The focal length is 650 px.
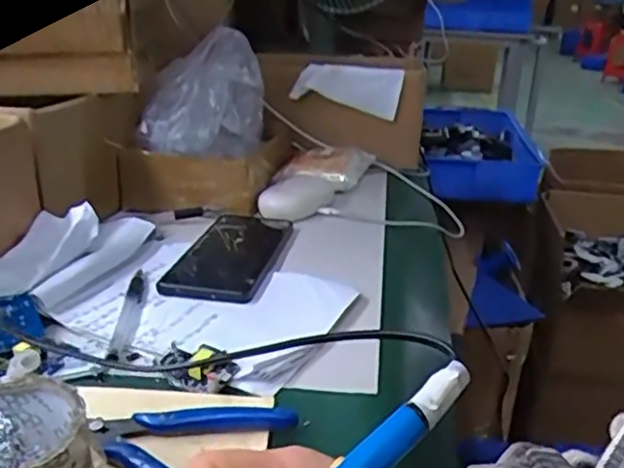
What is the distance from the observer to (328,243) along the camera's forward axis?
68.4 centimetres

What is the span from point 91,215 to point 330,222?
264mm

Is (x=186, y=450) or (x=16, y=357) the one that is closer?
(x=186, y=450)

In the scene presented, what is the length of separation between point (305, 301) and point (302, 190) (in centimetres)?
23.3

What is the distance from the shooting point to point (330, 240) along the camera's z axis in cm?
68.6

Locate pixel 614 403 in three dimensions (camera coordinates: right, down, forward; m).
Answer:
(0.548, 0.307, 1.179)

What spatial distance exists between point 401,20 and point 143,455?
89.9 centimetres

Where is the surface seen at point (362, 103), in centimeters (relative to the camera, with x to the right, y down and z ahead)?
(6.2, -16.0, 80.0)

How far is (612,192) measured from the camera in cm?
140.8

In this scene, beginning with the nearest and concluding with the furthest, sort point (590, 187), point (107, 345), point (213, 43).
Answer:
point (107, 345) < point (213, 43) < point (590, 187)

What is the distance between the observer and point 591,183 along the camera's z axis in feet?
4.623

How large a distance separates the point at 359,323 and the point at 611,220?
42.22 inches

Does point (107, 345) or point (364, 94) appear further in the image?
point (364, 94)

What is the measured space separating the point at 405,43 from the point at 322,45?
151 millimetres

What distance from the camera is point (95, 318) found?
18.90 inches

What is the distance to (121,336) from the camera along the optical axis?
0.448 m

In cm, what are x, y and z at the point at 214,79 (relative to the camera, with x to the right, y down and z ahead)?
(-9.8, -15.6, 66.1)

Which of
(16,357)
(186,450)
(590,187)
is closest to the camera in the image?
(186,450)

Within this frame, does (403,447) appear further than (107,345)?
No

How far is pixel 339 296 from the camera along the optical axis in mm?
489

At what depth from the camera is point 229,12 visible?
0.912 m

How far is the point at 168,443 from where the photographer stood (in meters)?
0.358

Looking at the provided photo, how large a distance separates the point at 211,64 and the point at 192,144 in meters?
0.083
